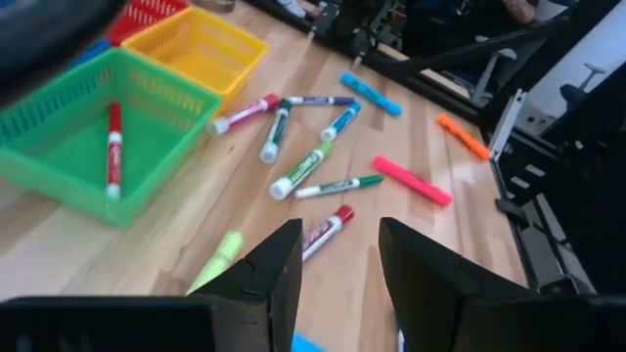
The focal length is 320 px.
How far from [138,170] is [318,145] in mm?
216

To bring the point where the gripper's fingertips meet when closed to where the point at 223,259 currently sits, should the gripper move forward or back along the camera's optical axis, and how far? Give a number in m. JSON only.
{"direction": "forward", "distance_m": 0.144}

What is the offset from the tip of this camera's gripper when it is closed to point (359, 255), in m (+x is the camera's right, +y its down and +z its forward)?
(0.036, 0.060, 0.218)

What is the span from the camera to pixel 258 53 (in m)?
0.429

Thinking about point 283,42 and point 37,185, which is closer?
point 37,185

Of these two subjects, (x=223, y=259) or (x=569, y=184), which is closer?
(x=223, y=259)

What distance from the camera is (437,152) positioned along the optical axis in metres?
0.543

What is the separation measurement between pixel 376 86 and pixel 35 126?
52.0 cm

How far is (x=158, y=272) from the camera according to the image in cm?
23.9

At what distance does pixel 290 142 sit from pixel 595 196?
2.425ft

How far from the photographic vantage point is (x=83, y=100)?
282mm

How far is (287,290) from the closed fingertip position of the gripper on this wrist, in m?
0.039

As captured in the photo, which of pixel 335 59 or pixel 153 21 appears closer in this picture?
pixel 153 21

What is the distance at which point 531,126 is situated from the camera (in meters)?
3.300

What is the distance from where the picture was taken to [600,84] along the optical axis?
8.173 feet

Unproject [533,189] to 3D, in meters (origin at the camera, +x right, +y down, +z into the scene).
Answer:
(0.522, 0.024, 0.749)

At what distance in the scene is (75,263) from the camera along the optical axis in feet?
0.725

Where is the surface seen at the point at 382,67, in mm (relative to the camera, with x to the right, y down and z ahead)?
(142, -232, 660)

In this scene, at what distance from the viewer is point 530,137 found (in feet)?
2.365

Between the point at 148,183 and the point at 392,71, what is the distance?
1.866 ft

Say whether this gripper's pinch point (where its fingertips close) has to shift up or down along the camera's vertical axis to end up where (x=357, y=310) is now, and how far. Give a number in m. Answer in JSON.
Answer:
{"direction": "down", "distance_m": 0.100}

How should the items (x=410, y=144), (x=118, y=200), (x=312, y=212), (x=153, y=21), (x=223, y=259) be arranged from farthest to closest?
(x=410, y=144) > (x=153, y=21) > (x=312, y=212) > (x=223, y=259) > (x=118, y=200)

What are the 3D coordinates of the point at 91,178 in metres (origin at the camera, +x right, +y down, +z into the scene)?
(-0.190, 0.000, 0.267)

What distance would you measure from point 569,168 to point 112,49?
0.870 m

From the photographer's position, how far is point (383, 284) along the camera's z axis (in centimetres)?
31.6

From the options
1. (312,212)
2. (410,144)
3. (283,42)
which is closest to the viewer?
(312,212)

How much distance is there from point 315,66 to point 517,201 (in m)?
0.604
